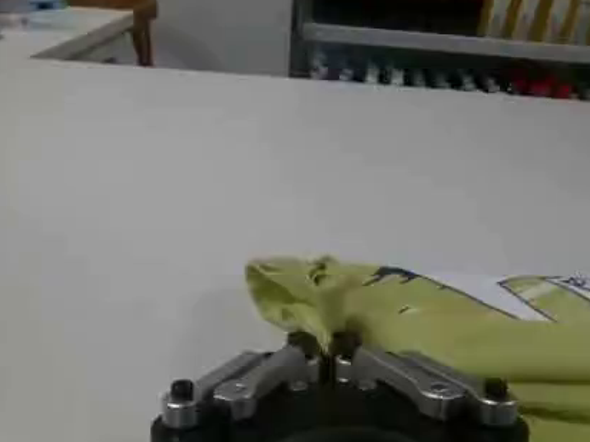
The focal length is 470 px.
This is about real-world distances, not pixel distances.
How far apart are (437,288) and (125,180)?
0.787 feet

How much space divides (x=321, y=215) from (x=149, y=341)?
0.496ft

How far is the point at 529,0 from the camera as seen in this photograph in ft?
3.88

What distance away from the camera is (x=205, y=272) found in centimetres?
27.4

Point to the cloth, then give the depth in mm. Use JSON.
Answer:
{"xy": [437, 326], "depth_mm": 227}

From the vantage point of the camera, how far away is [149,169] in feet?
1.24

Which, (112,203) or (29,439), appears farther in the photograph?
(112,203)

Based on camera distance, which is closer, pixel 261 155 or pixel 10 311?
pixel 10 311

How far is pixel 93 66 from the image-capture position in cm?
60.1

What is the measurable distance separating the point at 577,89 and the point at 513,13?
14.88 inches

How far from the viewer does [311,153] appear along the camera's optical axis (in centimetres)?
42.0

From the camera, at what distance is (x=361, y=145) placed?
44.1 centimetres

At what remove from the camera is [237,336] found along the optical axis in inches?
9.20

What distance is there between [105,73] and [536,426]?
1.891ft

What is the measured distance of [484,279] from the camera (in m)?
0.27

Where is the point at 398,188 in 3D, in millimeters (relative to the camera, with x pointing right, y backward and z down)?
(82, -375, -26)

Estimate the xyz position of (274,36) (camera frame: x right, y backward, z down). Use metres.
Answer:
(-0.079, -1.800, -0.704)

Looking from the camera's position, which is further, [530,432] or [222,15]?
[222,15]
